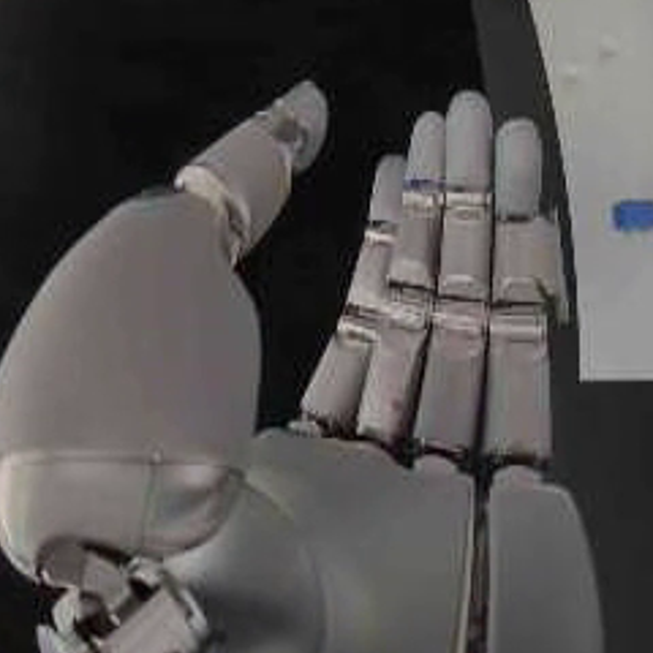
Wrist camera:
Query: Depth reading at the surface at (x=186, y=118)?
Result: Somewhere near 64.9 cm.
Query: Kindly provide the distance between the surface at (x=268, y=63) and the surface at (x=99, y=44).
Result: Roughly 50.2 cm in a straight line.
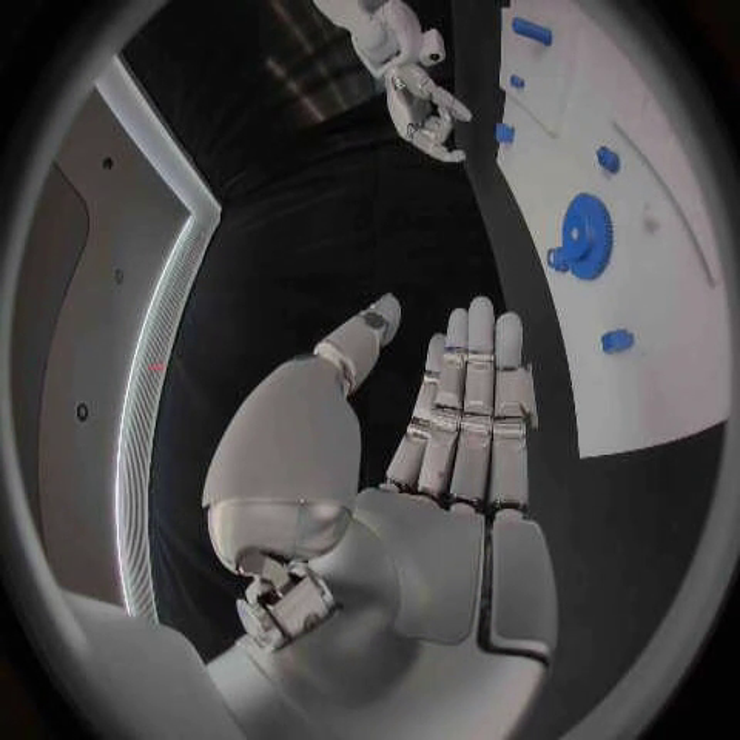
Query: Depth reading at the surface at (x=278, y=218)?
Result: Somewhere near 103.1 cm.
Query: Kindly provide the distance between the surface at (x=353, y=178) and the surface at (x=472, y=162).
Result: Roughly 72.6 cm in a straight line.
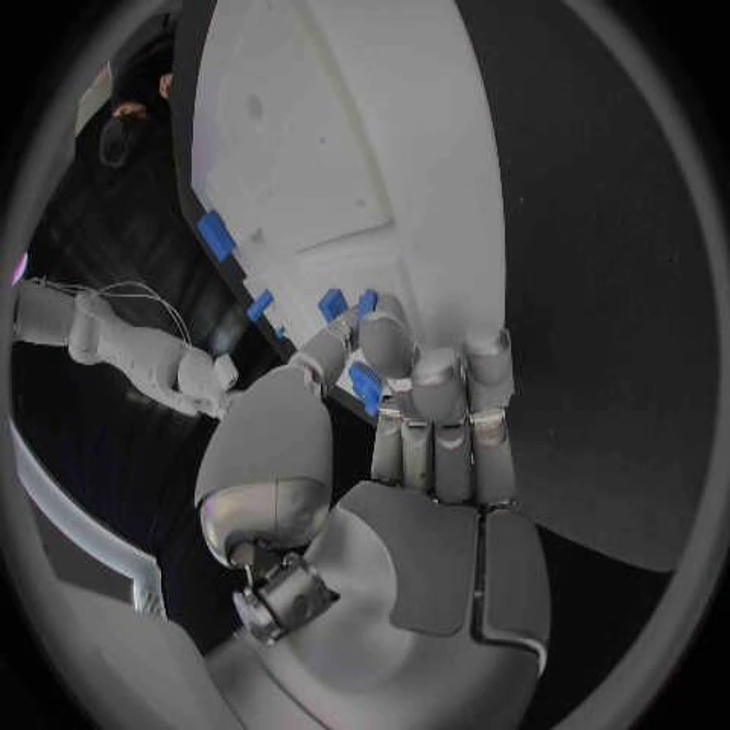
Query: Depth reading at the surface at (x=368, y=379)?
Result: Somewhere near 22.6 cm.
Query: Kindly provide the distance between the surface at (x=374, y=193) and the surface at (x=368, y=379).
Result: Roughly 16.1 cm in a straight line.
